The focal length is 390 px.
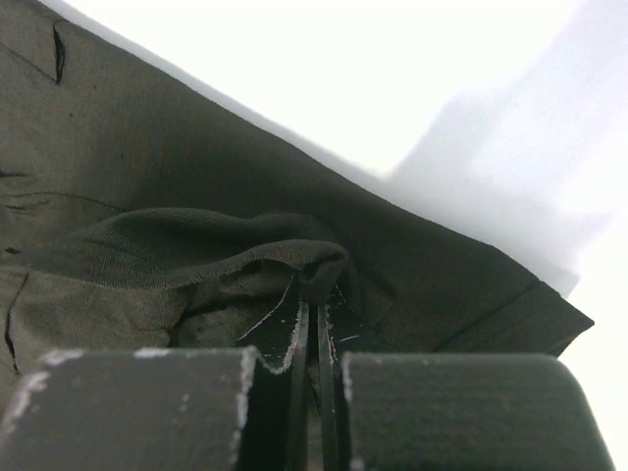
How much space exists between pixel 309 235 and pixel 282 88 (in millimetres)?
49

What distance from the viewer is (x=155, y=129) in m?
0.15

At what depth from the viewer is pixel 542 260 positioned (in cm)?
11.6

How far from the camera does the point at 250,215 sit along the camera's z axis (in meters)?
0.15

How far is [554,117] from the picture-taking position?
100mm

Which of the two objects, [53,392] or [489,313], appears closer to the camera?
[53,392]

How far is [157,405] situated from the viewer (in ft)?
0.10

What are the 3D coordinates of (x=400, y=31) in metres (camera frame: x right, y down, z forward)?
(0.023, -0.057, 0.105)

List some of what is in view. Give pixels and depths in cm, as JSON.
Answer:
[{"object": "black shirt", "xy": [244, 261], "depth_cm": 13.3}]

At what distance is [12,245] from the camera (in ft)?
0.65

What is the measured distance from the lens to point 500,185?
0.366ft

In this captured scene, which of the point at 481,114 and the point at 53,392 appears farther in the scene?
the point at 481,114

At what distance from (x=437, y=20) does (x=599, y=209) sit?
0.07 meters

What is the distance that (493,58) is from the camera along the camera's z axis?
3.91 inches

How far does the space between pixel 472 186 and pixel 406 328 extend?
53 millimetres

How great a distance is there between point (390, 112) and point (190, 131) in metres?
0.07

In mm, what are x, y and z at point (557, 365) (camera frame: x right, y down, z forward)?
(21, 11, 34)

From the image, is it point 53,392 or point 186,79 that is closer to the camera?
point 53,392
